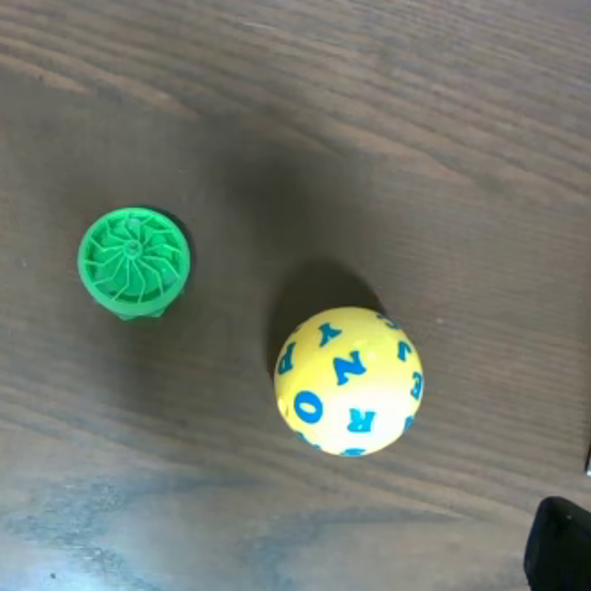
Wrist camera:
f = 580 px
What distance separates the green ribbed disc at pixel (135, 260) from the camera (centimetres)? Digits only. Answer: 27.1
how much further forward from the fingertips to the yellow ball at pixel (348, 380)
I need it in centimetres. Digits only. Answer: 12.9
quick check: the green ribbed disc at pixel (135, 260) left or right of the tool tip Answer: left
